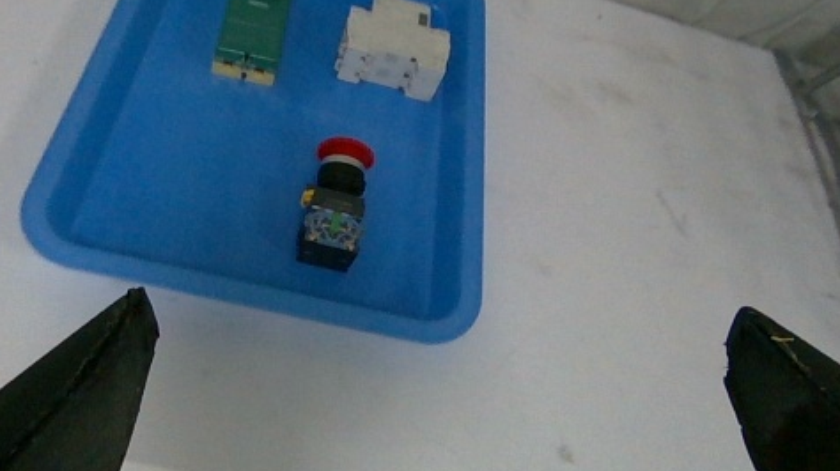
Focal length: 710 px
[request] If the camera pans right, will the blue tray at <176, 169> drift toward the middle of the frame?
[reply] no
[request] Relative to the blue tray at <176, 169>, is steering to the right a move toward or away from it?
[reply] away from
